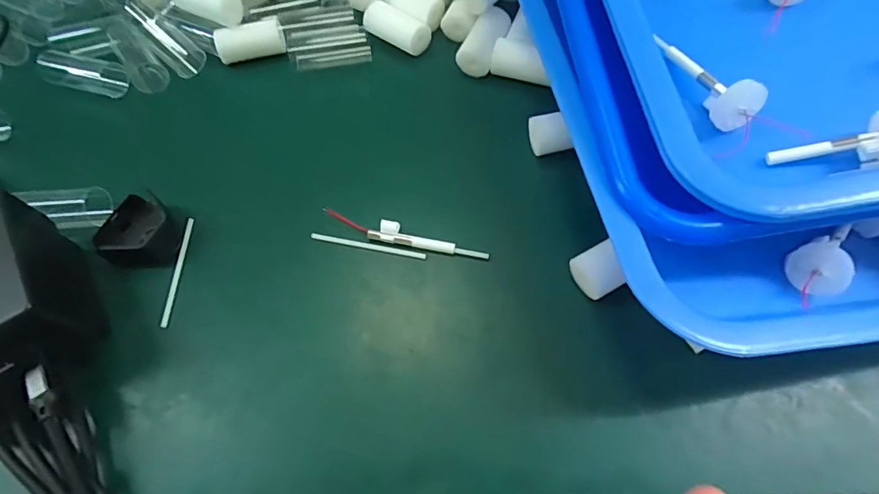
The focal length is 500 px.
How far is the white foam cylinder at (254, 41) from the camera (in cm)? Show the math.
Endpoints: (215, 48), (283, 34)
True size ~ 4.4 cm
Size in pixels = sqrt((283 - 215)**2 + (48 - 34)**2) = 69 px
Depth = focal length * true size / size in pixels = 500 * 4.4 / 69 = 31.9 cm
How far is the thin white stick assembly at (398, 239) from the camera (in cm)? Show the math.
Endpoints: (323, 209), (489, 259)
True size ~ 8.6 cm
Size in pixels = sqrt((489 - 323)**2 + (259 - 209)**2) = 173 px
Depth = focal length * true size / size in pixels = 500 * 8.6 / 173 = 24.9 cm
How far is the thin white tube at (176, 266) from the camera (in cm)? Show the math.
Endpoints: (192, 217), (163, 329)
True size ~ 5.8 cm
Size in pixels = sqrt((192 - 163)**2 + (329 - 217)**2) = 116 px
Depth = focal length * true size / size in pixels = 500 * 5.8 / 116 = 25.0 cm
